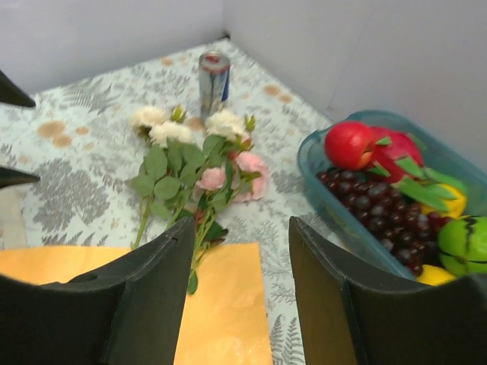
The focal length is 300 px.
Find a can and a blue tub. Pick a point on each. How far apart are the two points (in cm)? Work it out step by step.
Can: pixel (214, 76), depth: about 48.4 cm
Blue tub: pixel (312, 163), depth: about 47.2 cm
Offset in the image plane: about 21.0 cm
Depth offset = 48.4 - 47.2 = 1.2 cm
Distance = sqrt(offset in the image plane^2 + depth offset^2) = sqrt(21.0^2 + 1.2^2) = 21.0 cm
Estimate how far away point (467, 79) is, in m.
0.429
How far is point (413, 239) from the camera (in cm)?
39.5
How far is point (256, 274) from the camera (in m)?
0.414
